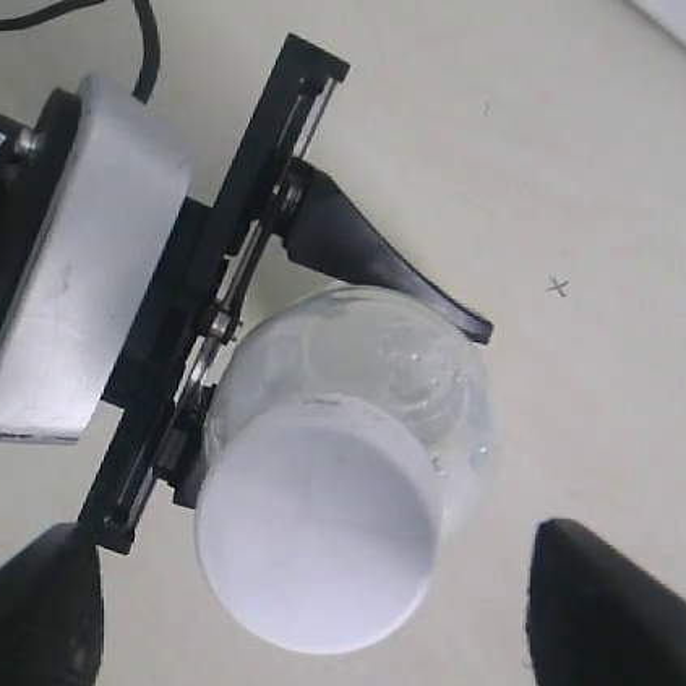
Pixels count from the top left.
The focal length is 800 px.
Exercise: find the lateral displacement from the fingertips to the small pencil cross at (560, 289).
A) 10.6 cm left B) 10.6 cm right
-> B
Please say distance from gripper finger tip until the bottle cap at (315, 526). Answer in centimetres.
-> 0.9 cm.
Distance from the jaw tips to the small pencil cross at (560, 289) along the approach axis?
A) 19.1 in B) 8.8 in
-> B
